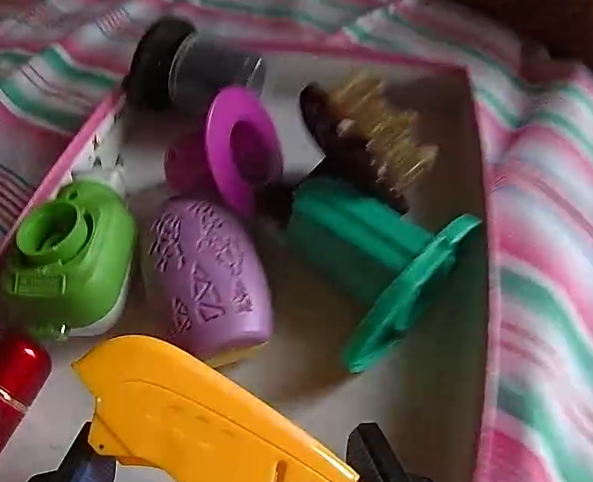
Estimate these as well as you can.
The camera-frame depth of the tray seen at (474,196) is 19.4 centimetres.
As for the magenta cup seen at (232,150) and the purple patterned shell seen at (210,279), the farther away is the magenta cup.
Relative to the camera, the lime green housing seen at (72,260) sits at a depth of 15.7 centimetres.
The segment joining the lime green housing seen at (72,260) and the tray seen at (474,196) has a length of 16.5 centimetres.
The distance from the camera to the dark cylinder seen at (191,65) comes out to 23.0 centimetres.
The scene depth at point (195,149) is 19.2 centimetres.
